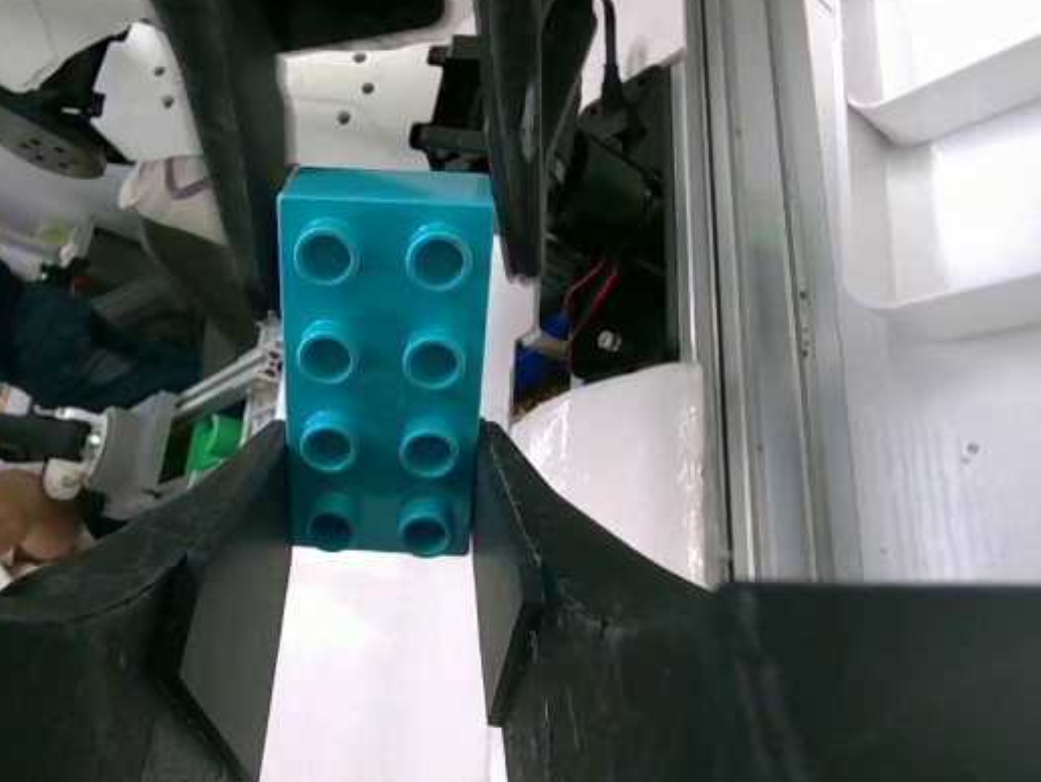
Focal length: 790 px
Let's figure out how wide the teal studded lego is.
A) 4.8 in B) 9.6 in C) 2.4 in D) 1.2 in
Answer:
D)
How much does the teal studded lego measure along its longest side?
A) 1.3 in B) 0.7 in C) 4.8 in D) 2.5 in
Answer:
D)
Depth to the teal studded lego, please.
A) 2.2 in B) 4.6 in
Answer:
B)
